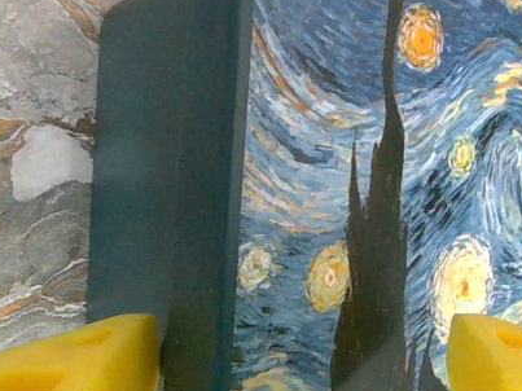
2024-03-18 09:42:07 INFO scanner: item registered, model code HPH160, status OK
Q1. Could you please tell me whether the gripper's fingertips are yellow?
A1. Yes, the gripper's fingertips are yellow.

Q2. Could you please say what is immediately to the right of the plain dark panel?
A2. The swirling night-sky picture.

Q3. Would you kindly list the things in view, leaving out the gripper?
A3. There is a plain dark teal panel, a painted picture of a swirling starry night sky, and a grey and brown stone-patterned surface.

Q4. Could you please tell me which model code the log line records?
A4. HPH160

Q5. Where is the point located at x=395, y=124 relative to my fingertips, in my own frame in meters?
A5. right by 0.017 metres; up by 0.036 metres; forward by 0.018 metres

